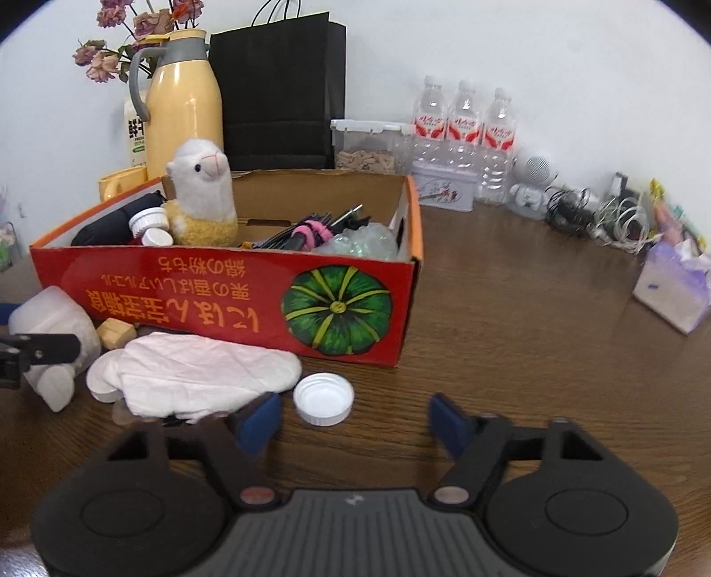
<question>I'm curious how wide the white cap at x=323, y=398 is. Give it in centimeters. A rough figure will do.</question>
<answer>Roughly 3 cm.</answer>
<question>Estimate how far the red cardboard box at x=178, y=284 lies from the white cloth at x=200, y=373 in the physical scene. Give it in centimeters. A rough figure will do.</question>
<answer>They're about 6 cm apart.</answer>
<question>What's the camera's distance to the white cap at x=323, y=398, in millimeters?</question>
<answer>Estimated at 163 mm.</answer>
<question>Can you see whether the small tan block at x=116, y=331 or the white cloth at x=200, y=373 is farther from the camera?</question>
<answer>The small tan block, it's more distant.</answer>
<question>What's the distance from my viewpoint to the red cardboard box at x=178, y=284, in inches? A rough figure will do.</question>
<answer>It's roughly 7 in from the lens.</answer>
